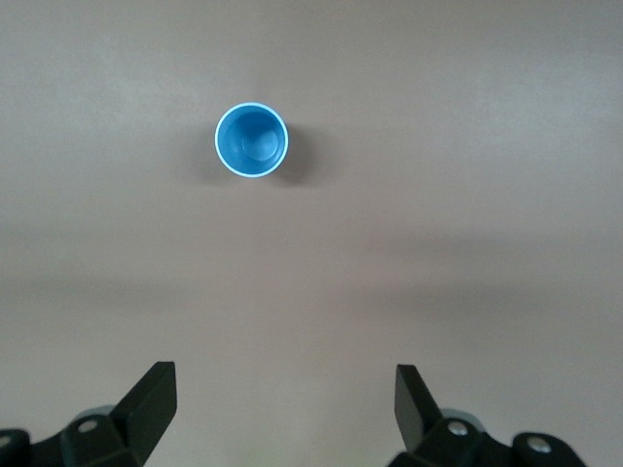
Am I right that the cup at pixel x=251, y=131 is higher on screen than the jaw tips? yes
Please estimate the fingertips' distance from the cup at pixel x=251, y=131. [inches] 15.8
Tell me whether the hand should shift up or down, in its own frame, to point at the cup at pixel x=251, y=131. up
